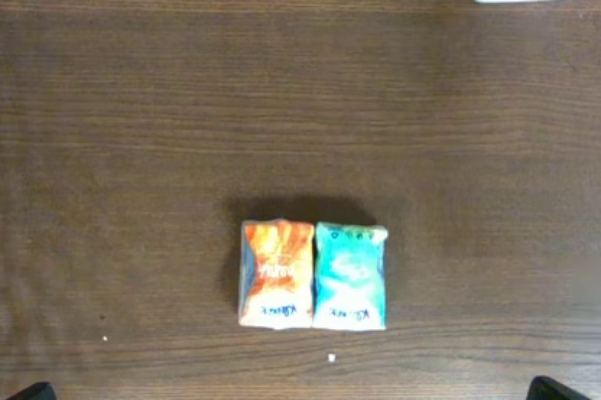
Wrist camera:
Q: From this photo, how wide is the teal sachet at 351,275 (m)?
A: 0.049 m
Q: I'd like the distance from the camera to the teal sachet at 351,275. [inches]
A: 12.8 in
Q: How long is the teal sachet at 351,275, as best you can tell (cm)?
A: 7.3 cm
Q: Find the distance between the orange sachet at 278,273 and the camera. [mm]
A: 328 mm
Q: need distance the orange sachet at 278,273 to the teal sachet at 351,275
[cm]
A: 5.1 cm
